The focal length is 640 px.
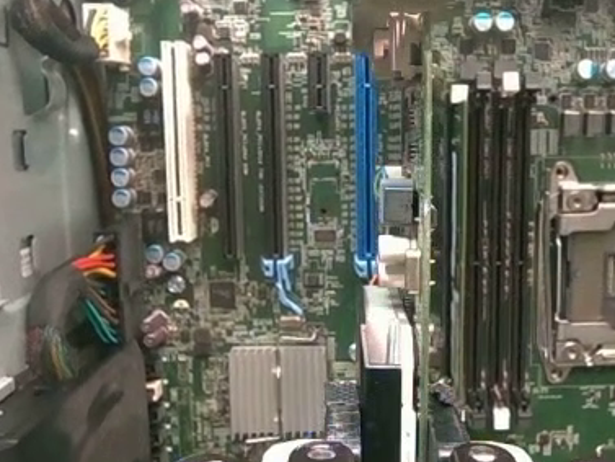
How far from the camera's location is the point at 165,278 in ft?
0.983

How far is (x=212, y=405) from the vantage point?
0.308m

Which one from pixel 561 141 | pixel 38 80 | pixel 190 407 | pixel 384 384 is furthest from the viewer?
pixel 190 407

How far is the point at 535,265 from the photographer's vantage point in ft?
0.934

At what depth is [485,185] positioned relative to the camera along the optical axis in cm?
28.1

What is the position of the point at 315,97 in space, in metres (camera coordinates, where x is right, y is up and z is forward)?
(0.004, 0.058, 0.276)

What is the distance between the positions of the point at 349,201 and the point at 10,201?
0.135m

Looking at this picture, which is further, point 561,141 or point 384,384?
point 561,141

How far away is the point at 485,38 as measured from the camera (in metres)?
0.273

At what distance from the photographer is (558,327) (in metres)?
0.286

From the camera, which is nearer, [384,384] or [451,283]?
[384,384]

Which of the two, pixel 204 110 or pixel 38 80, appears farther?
pixel 204 110

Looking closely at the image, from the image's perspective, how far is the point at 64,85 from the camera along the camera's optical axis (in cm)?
25.9

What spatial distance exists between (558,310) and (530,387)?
0.130 ft

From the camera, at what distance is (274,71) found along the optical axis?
277 millimetres

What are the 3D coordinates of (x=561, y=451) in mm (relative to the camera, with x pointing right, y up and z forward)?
(121, -105, 300)

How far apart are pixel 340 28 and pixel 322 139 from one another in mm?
49

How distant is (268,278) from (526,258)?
0.117 m

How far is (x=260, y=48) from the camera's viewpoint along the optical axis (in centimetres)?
28.2

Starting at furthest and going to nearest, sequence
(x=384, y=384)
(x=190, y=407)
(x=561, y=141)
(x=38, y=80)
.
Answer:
(x=190, y=407)
(x=561, y=141)
(x=38, y=80)
(x=384, y=384)

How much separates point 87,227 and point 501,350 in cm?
19.3

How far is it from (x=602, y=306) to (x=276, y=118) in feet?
0.559

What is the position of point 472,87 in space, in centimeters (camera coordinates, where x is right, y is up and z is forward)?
(7.2, 6.3, 27.4)
